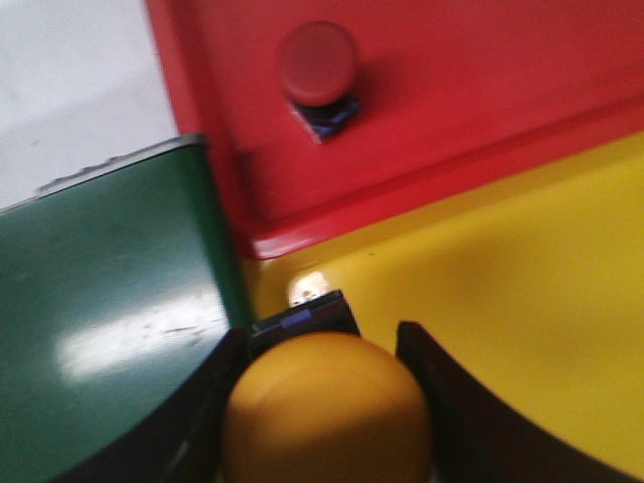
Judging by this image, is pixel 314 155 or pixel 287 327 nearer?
pixel 287 327

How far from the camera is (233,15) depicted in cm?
31.0

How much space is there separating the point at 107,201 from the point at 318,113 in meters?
0.111

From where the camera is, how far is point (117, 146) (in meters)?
0.308

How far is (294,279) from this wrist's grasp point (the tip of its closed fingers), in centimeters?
17.5

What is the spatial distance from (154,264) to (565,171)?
0.747 ft

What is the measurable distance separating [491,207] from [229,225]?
151 millimetres

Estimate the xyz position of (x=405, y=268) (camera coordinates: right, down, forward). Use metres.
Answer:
(0.050, 0.022, 0.289)

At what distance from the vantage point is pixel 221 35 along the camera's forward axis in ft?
1.015

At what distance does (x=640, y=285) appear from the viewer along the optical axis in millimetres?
278

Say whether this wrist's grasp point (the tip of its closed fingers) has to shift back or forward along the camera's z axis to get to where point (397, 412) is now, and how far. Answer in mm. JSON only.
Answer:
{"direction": "back", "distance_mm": 33}

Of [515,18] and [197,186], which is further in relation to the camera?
[515,18]

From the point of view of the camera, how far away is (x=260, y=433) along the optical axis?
81mm

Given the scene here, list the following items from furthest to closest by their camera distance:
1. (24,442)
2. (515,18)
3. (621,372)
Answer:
(515,18) > (621,372) > (24,442)

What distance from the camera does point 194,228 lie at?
23.1cm

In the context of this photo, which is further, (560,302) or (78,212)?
(560,302)

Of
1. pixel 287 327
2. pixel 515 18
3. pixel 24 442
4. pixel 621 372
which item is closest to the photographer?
pixel 287 327

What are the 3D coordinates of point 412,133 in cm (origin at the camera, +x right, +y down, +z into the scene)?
(5.6, -5.7, 29.6)

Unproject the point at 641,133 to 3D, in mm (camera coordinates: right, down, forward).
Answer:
(181, -54, 281)

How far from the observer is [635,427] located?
0.273 metres

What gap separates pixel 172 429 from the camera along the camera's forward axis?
0.243 feet

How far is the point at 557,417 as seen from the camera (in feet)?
0.908

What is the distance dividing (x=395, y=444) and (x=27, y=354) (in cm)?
21.1

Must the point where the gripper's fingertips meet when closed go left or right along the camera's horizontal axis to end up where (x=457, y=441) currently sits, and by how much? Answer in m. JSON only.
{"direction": "right", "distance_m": 0.017}

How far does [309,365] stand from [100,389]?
0.180 metres

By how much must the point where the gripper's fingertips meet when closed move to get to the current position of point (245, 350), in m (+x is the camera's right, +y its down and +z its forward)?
(-0.018, -0.007, -0.015)

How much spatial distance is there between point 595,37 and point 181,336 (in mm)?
285
